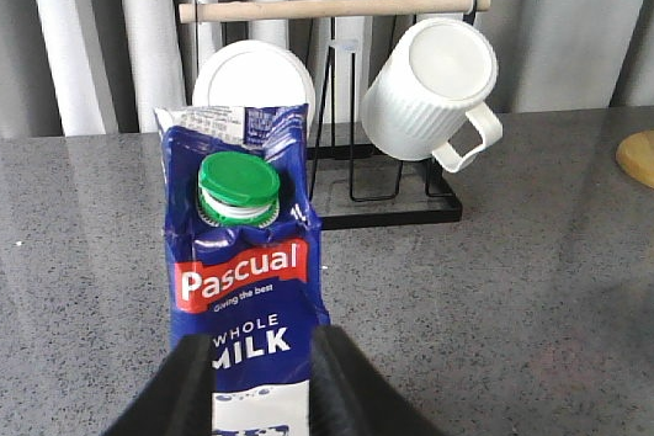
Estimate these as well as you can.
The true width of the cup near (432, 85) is 3.9 inches.
